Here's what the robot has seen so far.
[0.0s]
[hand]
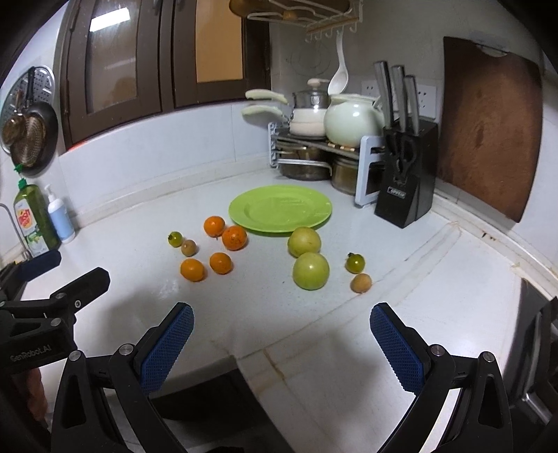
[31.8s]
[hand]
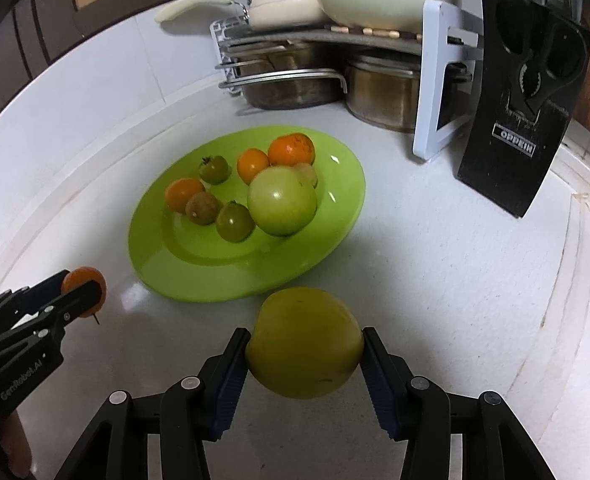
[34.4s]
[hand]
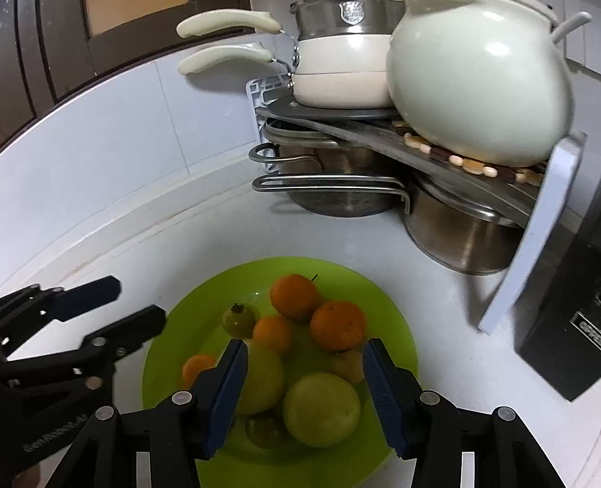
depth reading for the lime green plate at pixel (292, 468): 131 mm
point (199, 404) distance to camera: 66 mm
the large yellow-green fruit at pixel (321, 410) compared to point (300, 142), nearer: The large yellow-green fruit at pixel (321, 410)
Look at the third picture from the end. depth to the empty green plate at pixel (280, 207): 473 mm
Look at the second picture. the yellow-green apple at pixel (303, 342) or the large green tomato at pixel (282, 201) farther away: The large green tomato
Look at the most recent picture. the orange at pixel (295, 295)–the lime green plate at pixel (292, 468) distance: 129 mm
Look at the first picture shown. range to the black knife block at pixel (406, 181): 363 mm
